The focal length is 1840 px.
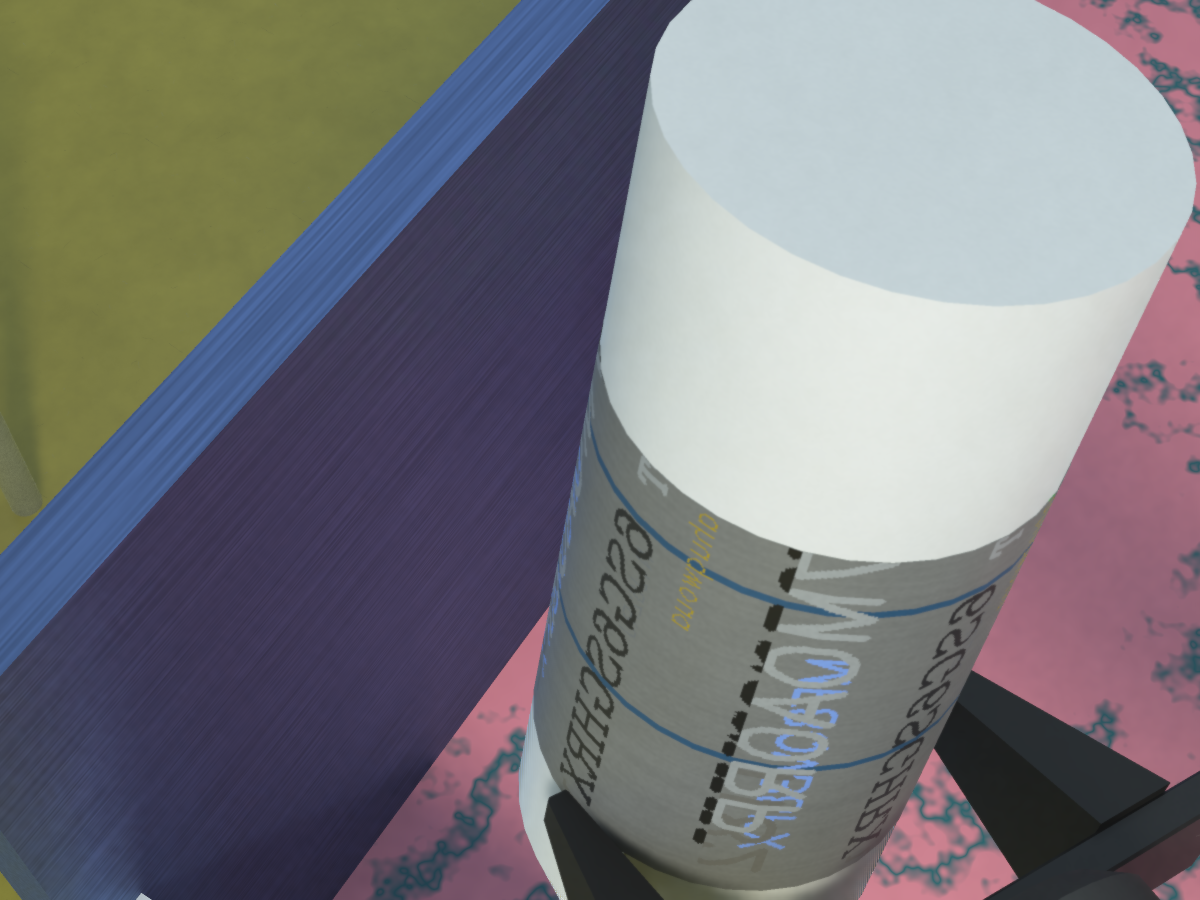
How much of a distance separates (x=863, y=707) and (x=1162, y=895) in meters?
0.446

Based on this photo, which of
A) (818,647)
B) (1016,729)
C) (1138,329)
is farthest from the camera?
(1138,329)

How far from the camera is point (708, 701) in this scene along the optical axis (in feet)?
0.763

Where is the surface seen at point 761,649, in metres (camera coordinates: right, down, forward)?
(0.019, 0.024, 0.222)

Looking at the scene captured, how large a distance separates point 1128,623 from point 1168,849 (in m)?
0.432

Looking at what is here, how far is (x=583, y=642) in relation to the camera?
0.246 meters

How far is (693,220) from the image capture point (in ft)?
0.621

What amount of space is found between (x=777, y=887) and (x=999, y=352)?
108mm

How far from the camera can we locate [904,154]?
194 millimetres

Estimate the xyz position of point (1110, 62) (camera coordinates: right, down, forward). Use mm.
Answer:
(59, -44, 211)

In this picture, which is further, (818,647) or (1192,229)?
(1192,229)

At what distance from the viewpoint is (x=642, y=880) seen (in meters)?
0.255

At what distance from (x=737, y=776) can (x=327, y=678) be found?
31.1 centimetres

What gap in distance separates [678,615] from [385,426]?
275 millimetres

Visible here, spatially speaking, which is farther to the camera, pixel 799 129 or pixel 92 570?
pixel 92 570

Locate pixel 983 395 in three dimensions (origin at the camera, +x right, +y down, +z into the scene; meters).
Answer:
(0.039, -0.006, 0.190)

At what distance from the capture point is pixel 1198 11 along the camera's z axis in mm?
868

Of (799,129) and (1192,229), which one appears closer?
(799,129)

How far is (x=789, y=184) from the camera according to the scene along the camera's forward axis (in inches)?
7.41

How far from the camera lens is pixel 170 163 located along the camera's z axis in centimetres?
185.7

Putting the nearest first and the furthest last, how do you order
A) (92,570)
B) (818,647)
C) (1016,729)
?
(818,647)
(1016,729)
(92,570)

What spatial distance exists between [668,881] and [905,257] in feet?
0.384

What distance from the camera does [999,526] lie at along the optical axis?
0.692ft
